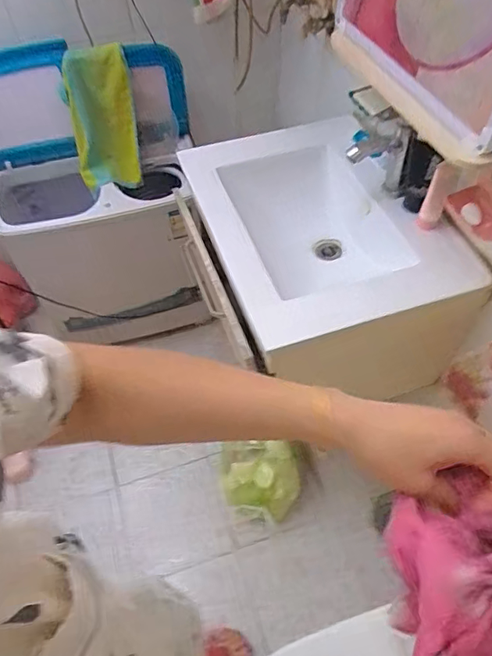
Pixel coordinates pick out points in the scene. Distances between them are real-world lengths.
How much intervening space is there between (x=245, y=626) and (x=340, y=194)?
1.12 meters

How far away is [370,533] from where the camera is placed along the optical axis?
1.35 m

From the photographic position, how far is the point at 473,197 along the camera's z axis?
2.680 ft

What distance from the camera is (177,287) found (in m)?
1.48

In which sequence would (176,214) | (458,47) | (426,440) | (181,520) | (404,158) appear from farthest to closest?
(181,520)
(176,214)
(404,158)
(458,47)
(426,440)

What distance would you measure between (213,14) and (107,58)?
291mm

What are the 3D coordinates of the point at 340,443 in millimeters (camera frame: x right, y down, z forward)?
(72, 87, 360)

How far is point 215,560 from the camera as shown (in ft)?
4.38

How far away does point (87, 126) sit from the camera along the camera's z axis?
44.90 inches

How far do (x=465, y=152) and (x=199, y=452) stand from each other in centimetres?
106.7

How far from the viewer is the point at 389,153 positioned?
92.1cm

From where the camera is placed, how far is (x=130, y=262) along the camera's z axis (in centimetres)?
137.4

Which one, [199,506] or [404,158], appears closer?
[404,158]

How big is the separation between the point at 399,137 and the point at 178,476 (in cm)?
107.4

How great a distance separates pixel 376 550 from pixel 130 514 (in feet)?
2.32

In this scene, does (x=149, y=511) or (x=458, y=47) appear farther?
(x=149, y=511)

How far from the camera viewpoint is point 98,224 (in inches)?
47.88

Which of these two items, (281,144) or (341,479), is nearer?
(281,144)

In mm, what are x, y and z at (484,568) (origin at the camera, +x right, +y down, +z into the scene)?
(149, 150, 297)

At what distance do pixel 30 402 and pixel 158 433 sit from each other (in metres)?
0.13

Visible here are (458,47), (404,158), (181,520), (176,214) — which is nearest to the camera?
(458,47)

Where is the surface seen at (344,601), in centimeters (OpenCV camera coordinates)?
(26.0, 72.6, 126.0)

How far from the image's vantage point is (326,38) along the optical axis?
3.811 ft
